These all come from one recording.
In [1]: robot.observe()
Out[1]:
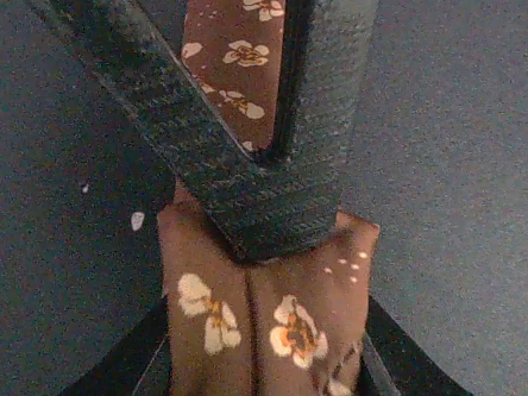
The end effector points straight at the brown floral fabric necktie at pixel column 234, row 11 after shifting 1 cm left and 5 cm up.
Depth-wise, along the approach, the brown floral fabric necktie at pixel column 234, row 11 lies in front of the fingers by 5 cm.
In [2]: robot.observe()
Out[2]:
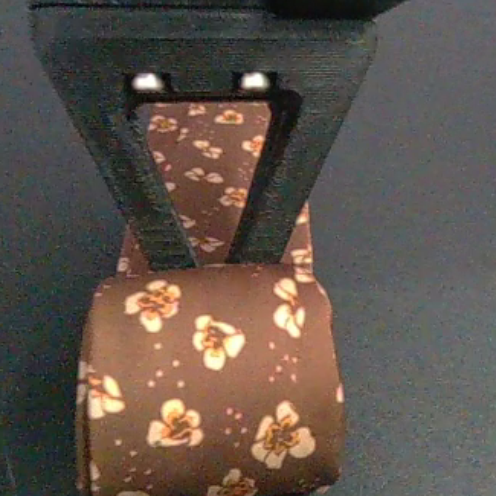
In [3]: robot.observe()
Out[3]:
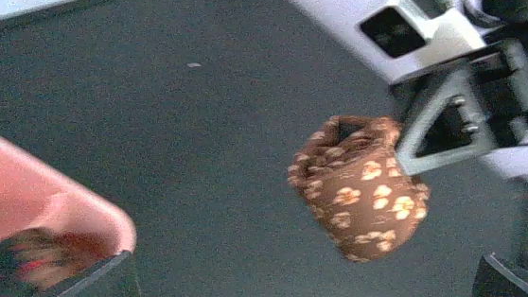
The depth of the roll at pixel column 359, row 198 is 19 cm.
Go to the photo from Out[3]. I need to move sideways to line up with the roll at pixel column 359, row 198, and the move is 3 cm right.
